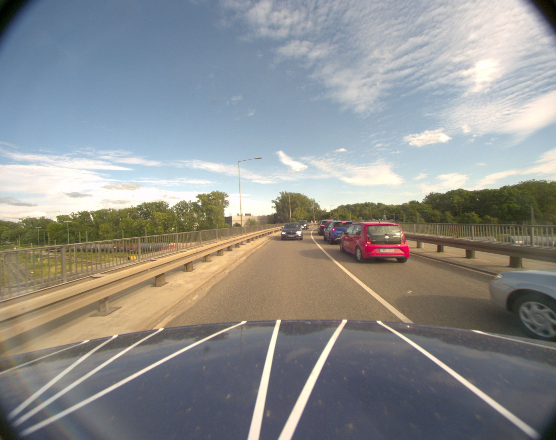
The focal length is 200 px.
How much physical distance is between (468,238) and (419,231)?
13.0 ft

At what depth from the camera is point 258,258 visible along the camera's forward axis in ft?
29.2

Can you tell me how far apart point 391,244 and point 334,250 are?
547cm

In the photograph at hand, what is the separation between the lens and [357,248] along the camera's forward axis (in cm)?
695

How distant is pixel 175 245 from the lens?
980cm

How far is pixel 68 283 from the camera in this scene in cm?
527

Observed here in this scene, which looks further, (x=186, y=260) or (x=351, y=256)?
(x=351, y=256)

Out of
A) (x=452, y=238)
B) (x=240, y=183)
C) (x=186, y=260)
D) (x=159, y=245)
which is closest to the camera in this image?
(x=186, y=260)

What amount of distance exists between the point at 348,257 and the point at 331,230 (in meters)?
3.92

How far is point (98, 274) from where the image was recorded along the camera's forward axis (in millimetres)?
5856

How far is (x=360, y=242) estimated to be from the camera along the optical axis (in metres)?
6.91

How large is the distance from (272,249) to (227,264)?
14.7 ft

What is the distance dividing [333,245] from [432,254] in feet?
16.4

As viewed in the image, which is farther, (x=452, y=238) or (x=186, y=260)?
(x=452, y=238)

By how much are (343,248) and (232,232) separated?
11.7 metres

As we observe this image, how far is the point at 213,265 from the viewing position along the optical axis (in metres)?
7.24

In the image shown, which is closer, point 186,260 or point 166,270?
point 166,270

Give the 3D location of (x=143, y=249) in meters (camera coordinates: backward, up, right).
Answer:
(-7.67, -1.07, -5.34)

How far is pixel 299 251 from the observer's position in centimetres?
1075

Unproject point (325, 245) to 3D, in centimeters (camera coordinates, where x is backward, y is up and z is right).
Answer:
(-1316, -155, 316)

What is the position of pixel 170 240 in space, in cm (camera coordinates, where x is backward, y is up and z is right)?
(-934, -89, -521)

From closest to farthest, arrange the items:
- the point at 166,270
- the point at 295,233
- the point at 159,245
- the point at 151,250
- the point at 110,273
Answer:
the point at 166,270, the point at 110,273, the point at 151,250, the point at 159,245, the point at 295,233

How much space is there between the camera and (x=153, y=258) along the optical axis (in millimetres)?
9361
